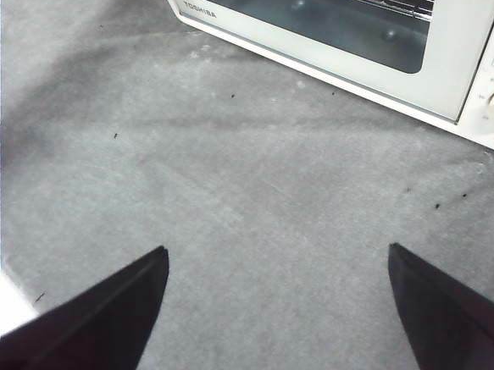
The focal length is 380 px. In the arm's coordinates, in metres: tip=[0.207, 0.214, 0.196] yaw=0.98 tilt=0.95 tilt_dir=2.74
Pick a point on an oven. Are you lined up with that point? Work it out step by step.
Oven: at (457, 57)
Where the gripper would land if lowered vertically: (339, 336)
Offset right in the image ≈ 0.093 m
Offset up in the image ≈ 0.138 m
Image right, in the arm's axes = (cos(yaw), sin(yaw)) = (cos(0.98), sin(0.98)) = (0.557, 0.830)
Image up, in the arm's axes = (-sin(yaw), cos(yaw)) = (-0.830, 0.557)
Move = offset right * image right + offset up * image up = 0.093 * (0.557, 0.830) + 0.138 * (-0.830, 0.557) = (-0.063, 0.154) m
New position = tip + move = (0.207, 0.214) + (-0.063, 0.154) = (0.144, 0.368) m
Length of the move = sqrt((-0.063)^2 + 0.154^2) = 0.166 m
Lined up (within 0.02 m)? 0.166 >= 0.02, so no
